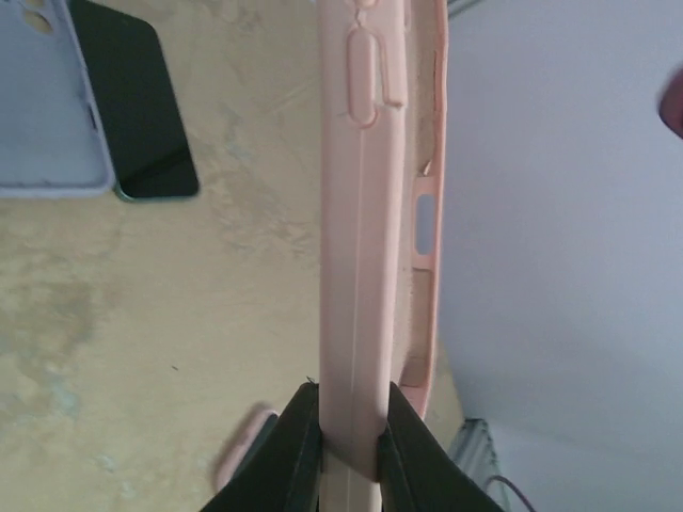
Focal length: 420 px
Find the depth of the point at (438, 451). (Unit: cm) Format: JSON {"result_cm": 6.1}
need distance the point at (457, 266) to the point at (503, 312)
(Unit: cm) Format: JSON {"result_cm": 11.2}
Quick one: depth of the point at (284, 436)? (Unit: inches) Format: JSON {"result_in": 2.6}
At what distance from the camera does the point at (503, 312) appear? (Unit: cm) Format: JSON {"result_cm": 72.6}
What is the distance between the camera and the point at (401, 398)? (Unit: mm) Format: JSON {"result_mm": 80}
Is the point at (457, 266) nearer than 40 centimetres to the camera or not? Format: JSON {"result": false}
